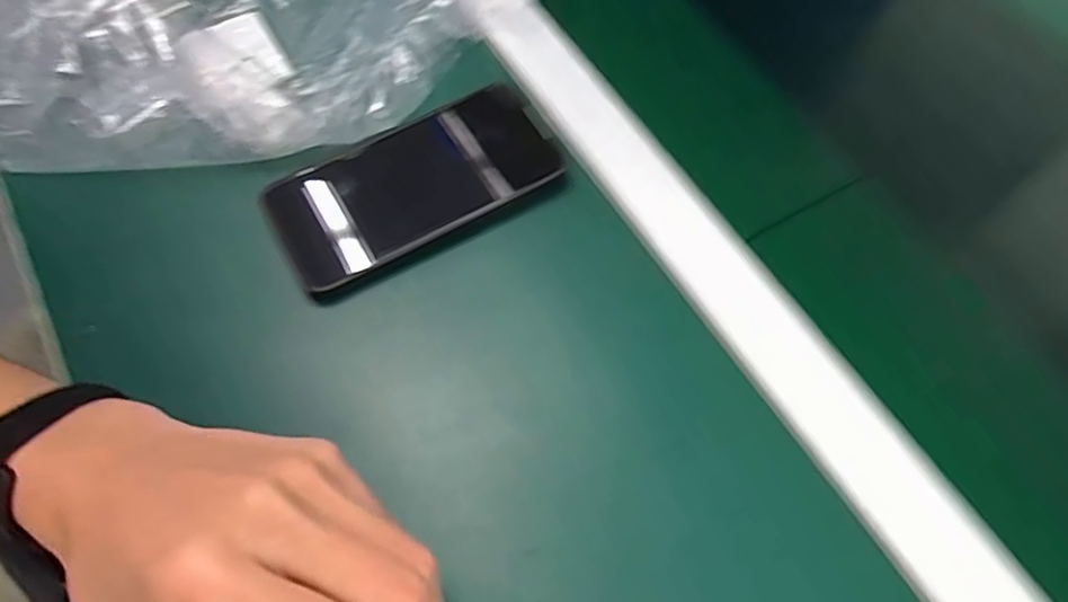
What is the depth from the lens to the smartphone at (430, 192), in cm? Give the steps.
Edge pixels: (283, 248), (535, 123)
Real size parallel to the image plane ≈ 15.9 cm
Apparent size = √((535 − 283)² + (248 − 123)²) = 281 px
Focal length ≈ 690 px
Distance = focal length × real size / apparent size = 690 × 15.9 / 281 = 39.0 cm
